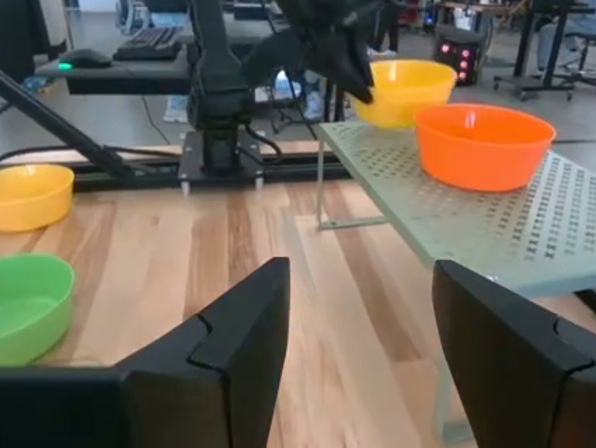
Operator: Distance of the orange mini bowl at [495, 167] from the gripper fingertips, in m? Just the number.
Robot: 0.278
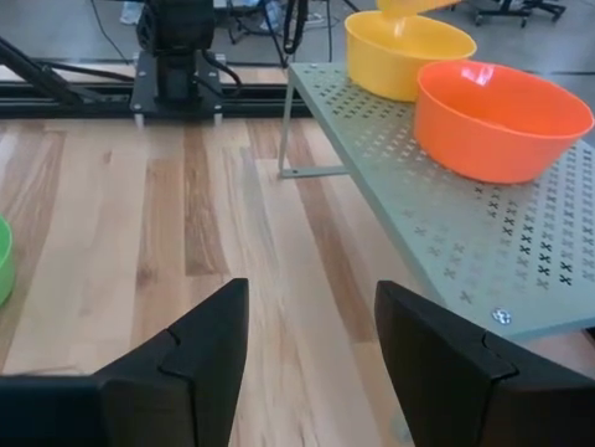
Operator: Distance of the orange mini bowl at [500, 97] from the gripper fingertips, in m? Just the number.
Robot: 0.298
